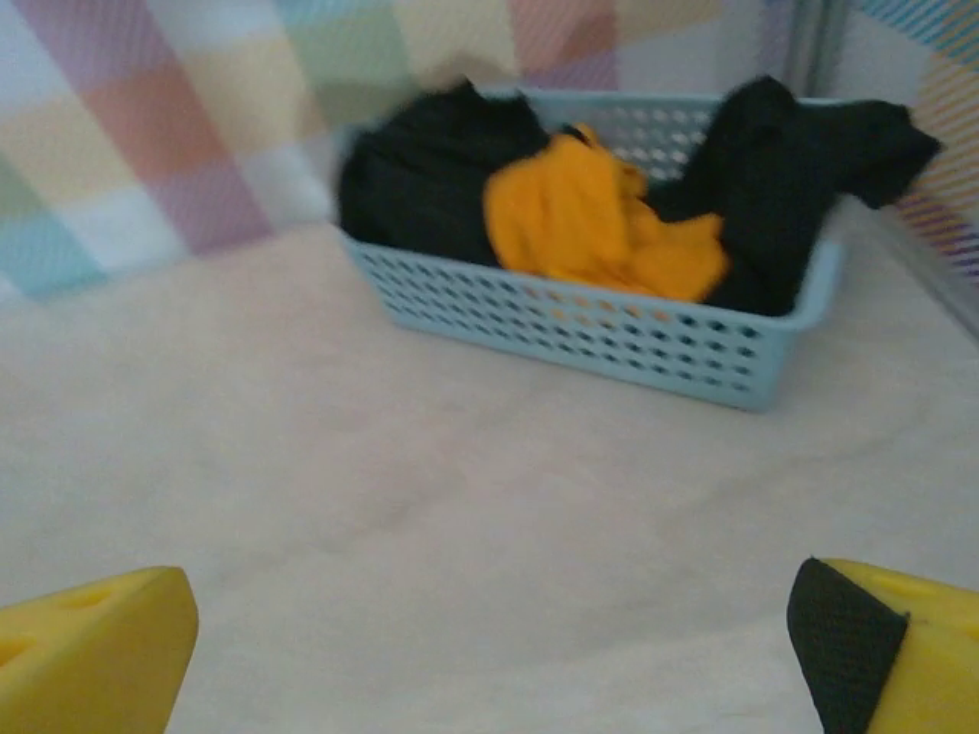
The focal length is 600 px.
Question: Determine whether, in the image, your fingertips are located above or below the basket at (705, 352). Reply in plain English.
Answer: In the image, the fingertips are below the basket at (705, 352).

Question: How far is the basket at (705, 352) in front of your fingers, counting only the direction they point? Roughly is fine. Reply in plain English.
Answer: Along the gripper's pointing direction, the basket at (705, 352) lies ahead of the fingertips by 23 cm.

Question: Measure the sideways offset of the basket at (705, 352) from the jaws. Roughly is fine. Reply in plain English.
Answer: The lateral move that lines the hand up with the basket at (705, 352) is 12 cm right.

